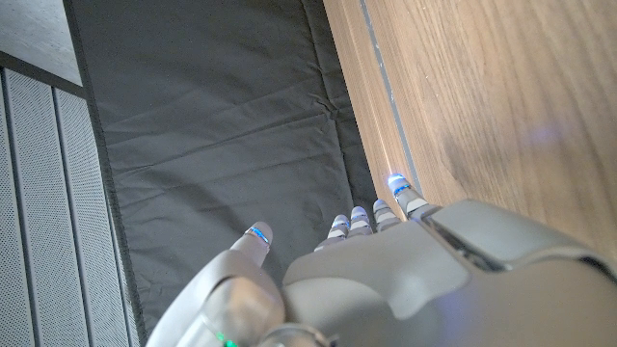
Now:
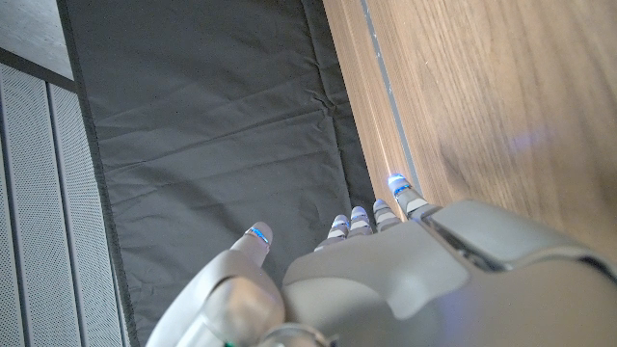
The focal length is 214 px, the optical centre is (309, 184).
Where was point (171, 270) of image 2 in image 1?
[178, 271]
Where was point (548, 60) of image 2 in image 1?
[531, 86]
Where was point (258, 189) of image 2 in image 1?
[263, 191]
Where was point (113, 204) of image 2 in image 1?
[121, 207]
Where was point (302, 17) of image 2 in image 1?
[304, 23]
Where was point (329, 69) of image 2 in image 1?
[331, 74]
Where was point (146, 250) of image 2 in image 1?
[154, 251]
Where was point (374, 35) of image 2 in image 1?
[376, 46]
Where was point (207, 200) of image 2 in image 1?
[213, 203]
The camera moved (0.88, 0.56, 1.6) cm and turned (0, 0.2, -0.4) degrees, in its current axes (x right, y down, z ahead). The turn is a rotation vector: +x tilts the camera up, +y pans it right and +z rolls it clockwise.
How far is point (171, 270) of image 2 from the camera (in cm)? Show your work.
Match in image 1: (178, 271)
Lens distortion: small, but non-square pixels can throw off triangulation
Depth ≈ 66.6 cm
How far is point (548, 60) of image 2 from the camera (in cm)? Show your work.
Match in image 1: (531, 86)
Lens distortion: small, but non-square pixels can throw off triangulation
Depth ≈ 9.8 cm
